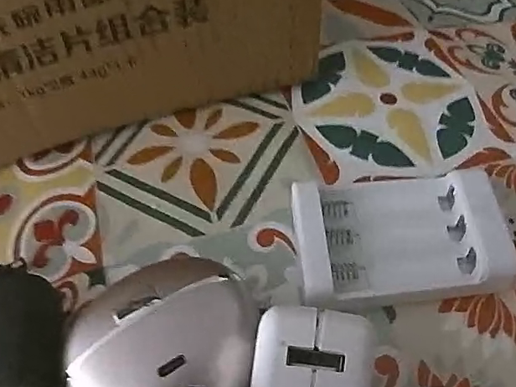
Compared with panning left, does panning the camera right carry more or less chance of the white battery charger blocking the middle of the view? -> More.
If something struck the white battery charger on its left as seen in the photo, would the white battery charger move toward the edge or the middle of the frame? -> The edge.
